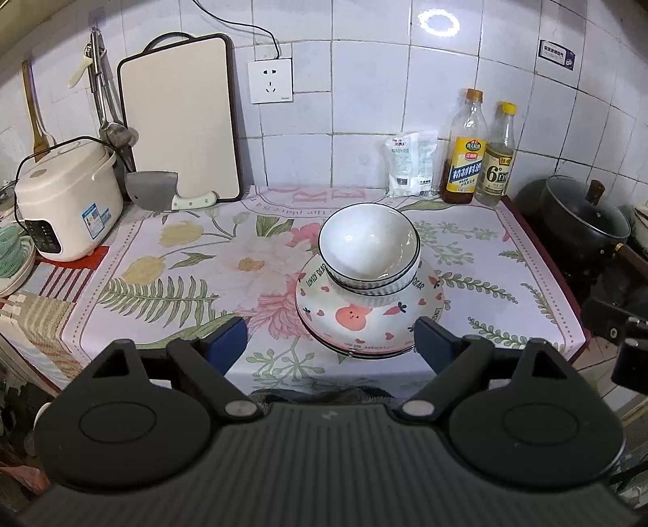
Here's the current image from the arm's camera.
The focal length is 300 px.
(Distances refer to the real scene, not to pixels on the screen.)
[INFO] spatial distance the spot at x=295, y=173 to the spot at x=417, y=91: 33cm.
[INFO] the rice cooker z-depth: 43cm.
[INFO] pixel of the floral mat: x=170, y=264
